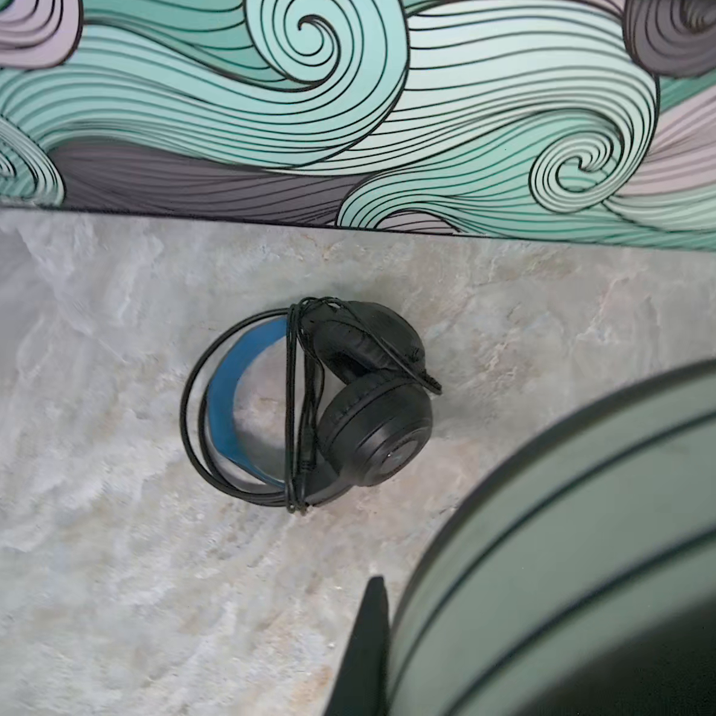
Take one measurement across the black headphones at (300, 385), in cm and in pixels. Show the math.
Actual size ≈ 17.8 cm
Edges: (273, 309), (340, 493)
Size in the image = √((340 − 273)² + (493 − 309)²) = 196 px
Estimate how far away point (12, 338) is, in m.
0.42
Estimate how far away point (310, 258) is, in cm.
48.1
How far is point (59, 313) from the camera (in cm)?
43.3
